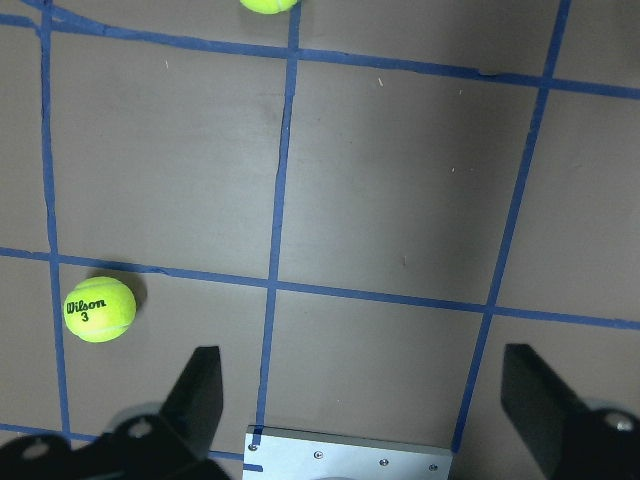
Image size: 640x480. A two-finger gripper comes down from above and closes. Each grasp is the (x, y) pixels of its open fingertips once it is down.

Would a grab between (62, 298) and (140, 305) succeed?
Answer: Yes

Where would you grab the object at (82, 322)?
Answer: [[70, 277], [134, 336]]

